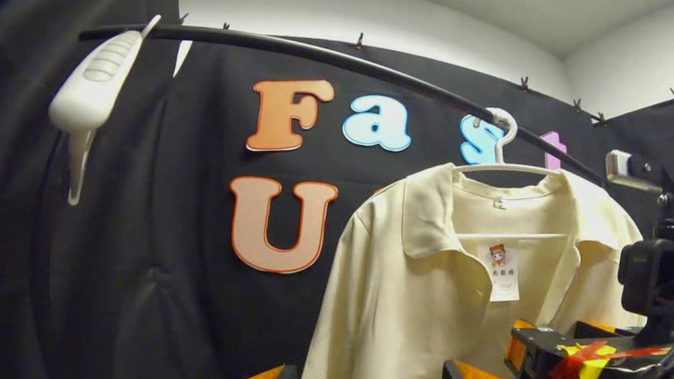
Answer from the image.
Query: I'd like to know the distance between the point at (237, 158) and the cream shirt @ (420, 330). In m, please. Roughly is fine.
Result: ~0.82 meters.
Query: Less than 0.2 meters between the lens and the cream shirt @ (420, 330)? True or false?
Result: False.
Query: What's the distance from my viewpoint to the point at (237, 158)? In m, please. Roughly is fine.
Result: ~0.95 meters.
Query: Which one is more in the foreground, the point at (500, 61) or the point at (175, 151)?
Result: The point at (175, 151).
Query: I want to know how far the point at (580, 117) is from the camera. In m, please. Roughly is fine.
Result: ~1.18 meters.
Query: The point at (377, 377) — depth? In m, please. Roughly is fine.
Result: ~0.27 meters.
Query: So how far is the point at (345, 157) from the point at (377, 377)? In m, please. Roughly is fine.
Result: ~0.79 meters.
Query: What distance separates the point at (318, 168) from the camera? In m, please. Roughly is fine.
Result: ~0.96 meters.
